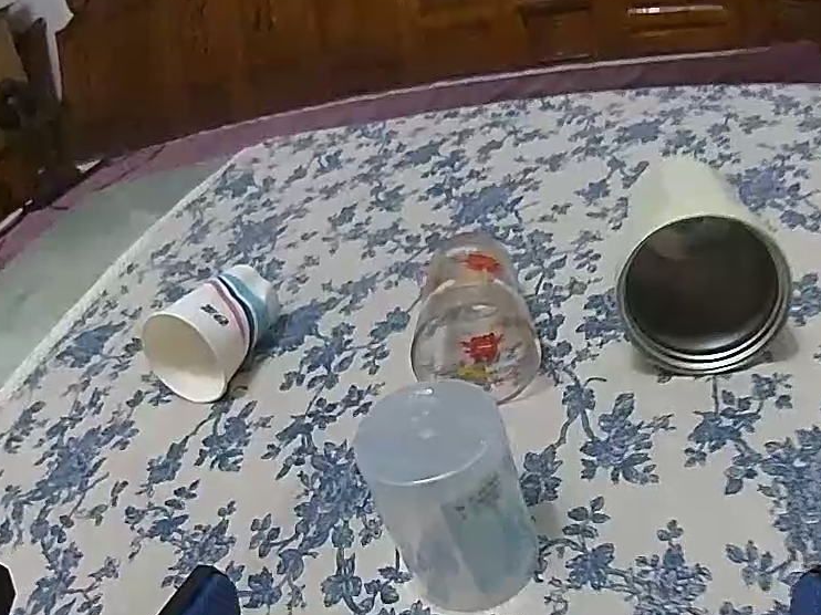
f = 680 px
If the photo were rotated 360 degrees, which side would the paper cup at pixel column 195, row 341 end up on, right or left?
left
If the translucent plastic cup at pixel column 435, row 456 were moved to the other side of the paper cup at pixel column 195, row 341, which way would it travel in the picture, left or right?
left
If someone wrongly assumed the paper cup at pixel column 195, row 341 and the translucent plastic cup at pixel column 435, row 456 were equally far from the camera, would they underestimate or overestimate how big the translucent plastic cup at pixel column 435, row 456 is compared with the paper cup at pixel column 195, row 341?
overestimate
